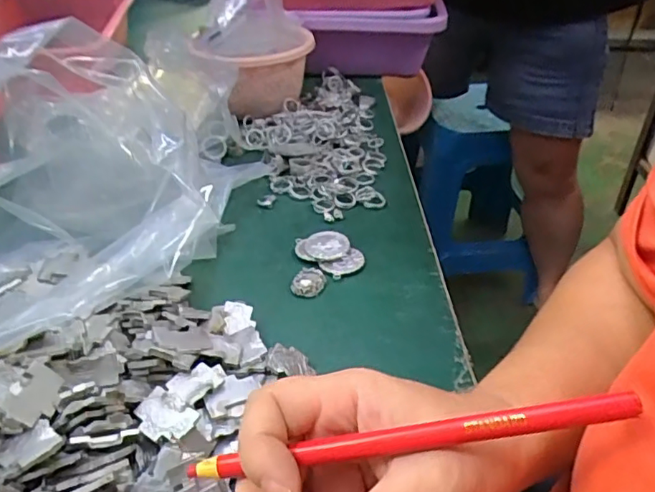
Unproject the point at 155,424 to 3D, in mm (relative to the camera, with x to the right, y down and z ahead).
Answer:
(-94, 97, 306)

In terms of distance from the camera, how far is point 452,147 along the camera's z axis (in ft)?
3.710

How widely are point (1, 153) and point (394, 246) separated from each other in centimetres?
29.9

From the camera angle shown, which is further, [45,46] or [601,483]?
[45,46]

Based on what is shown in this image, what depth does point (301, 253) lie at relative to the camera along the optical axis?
1.553ft

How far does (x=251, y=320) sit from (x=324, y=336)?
53 mm

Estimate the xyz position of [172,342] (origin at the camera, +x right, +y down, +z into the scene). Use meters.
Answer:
(-0.096, 0.060, 0.348)

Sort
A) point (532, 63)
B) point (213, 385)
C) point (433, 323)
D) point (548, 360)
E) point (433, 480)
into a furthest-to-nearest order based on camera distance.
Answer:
point (532, 63) → point (433, 323) → point (213, 385) → point (548, 360) → point (433, 480)

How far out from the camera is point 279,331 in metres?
0.399

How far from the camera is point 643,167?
4.924 feet

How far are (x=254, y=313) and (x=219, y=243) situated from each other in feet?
0.334

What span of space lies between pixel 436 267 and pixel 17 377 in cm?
30.5

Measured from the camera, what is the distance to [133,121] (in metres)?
0.410

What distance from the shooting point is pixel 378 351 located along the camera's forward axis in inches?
15.34

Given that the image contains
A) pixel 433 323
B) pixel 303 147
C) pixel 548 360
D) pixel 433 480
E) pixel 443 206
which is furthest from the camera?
pixel 443 206

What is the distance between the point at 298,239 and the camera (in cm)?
48.9

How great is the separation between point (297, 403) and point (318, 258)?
0.259 m

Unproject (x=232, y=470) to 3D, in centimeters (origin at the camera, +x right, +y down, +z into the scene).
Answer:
(-3.6, 8.4, 21.0)

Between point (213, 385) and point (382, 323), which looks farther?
point (382, 323)

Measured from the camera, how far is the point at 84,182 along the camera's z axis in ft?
1.651

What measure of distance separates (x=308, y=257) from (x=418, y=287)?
0.094 meters

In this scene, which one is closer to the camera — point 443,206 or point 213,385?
point 213,385

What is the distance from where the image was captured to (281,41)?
0.606 m
